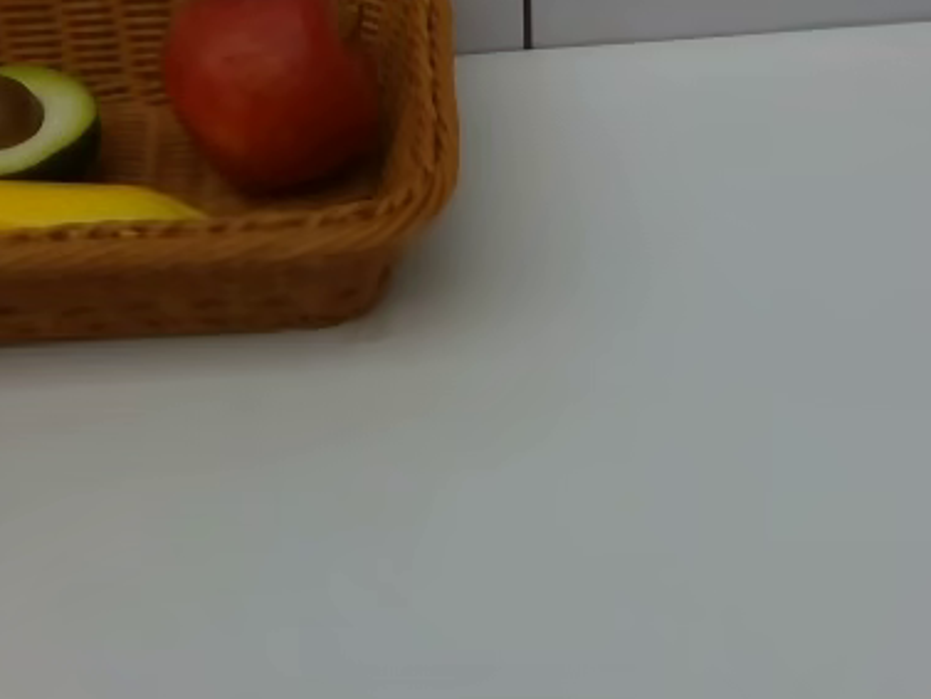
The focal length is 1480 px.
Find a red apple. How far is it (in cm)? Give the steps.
Pixel: (267, 82)
Edge pixels: (185, 124), (346, 37)
Size in pixels = √((346 - 185)² + (124 - 37)²) = 183 px
Physical size ≈ 6.7 cm
Distance from the camera = focal length × physical size / size in pixels = 1480 × 6.7 / 183 = 54.2 cm
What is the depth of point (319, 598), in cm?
45.9
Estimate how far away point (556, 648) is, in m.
0.442
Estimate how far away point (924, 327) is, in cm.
53.0
